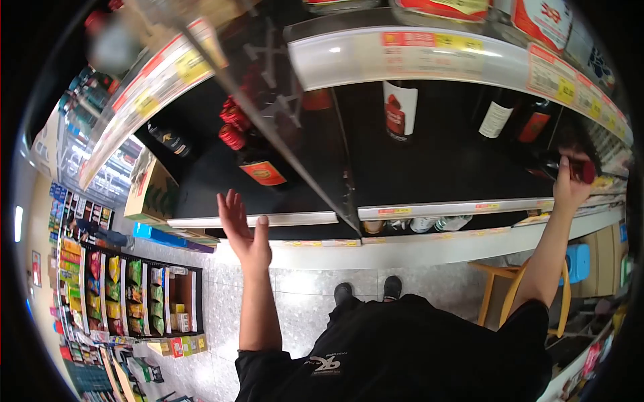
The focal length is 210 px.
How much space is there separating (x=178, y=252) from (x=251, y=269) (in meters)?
2.185

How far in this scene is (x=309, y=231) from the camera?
65.4 cm

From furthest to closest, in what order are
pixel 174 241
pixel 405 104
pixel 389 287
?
pixel 389 287 > pixel 174 241 > pixel 405 104

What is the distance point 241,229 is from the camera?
34.0 cm

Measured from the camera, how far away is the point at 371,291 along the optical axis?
1.347m

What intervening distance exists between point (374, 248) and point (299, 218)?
0.347 meters

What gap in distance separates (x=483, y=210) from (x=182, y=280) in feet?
7.445

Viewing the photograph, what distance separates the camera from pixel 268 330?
12.96 inches

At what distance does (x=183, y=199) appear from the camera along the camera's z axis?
0.524m

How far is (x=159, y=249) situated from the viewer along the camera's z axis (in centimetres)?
197.1

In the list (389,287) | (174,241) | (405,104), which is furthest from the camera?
(389,287)

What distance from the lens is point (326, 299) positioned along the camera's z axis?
139.7cm

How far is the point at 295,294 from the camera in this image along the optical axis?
1452 mm

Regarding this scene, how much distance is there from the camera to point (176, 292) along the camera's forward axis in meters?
1.533

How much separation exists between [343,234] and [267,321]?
377mm

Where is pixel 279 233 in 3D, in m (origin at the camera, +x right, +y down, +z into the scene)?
(-0.169, 0.079, 0.674)

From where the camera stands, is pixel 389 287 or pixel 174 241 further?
pixel 389 287

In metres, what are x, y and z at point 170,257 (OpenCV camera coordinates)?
(-1.854, 0.547, 1.817)

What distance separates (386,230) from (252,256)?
0.428m

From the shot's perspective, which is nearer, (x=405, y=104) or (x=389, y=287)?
(x=405, y=104)

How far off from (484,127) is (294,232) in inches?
24.09

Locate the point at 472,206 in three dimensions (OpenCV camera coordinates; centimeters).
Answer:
(28.3, -0.7, 33.6)
